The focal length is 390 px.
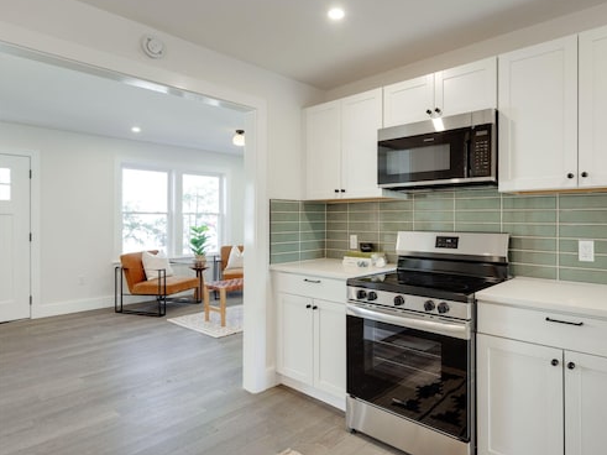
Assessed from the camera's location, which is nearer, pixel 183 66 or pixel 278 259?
pixel 183 66

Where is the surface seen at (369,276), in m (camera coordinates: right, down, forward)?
(0.43, 0.31, 2.46)

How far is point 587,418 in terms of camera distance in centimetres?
154

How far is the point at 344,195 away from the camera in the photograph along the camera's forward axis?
2.91m

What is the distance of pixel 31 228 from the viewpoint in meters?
5.28

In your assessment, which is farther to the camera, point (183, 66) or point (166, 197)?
point (166, 197)

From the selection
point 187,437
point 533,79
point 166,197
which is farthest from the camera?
point 166,197

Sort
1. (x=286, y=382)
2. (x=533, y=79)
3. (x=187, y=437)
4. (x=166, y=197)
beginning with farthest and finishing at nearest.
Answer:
(x=166, y=197) → (x=286, y=382) → (x=187, y=437) → (x=533, y=79)

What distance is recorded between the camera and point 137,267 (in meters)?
5.63

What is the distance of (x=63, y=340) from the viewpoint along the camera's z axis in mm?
4335

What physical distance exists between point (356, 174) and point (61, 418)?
2.57 m

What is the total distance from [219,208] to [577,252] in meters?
5.94

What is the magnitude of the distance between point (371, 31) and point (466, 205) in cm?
127

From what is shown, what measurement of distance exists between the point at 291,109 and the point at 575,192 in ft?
6.96

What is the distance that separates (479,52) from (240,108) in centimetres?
168

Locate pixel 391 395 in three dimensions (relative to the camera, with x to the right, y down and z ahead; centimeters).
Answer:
(50, 95, 216)

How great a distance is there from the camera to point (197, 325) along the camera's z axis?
15.8 ft

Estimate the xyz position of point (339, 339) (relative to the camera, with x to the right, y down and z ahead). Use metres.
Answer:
(0.24, 0.74, 2.54)

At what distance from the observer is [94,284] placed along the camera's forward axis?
5776mm

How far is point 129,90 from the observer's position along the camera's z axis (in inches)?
148

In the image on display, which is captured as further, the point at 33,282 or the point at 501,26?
the point at 33,282

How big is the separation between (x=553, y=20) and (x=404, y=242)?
162 centimetres

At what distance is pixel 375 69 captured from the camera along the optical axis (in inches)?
115
